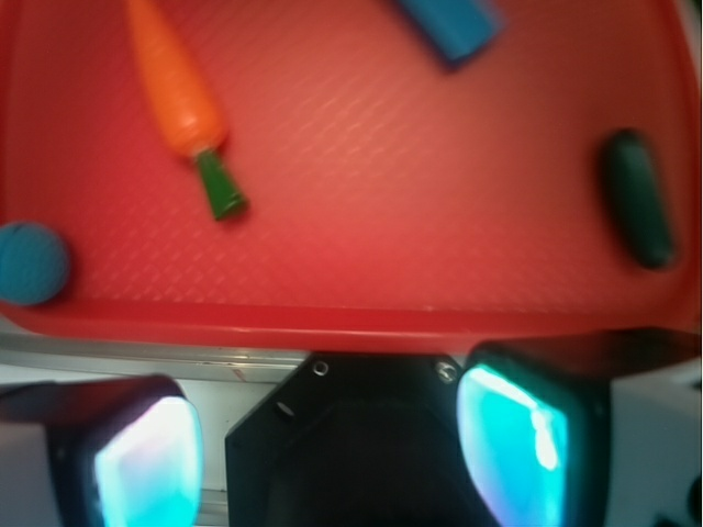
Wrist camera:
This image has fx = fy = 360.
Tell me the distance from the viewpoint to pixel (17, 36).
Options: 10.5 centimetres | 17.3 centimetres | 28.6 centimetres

17.3 centimetres

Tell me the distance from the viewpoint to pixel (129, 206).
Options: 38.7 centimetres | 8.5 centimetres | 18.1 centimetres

18.1 centimetres

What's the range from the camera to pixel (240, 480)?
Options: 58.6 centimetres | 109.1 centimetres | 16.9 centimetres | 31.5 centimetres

16.9 centimetres

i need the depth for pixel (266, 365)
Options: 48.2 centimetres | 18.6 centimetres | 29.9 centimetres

18.6 centimetres

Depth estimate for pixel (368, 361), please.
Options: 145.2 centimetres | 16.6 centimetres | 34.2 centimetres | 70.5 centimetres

16.6 centimetres

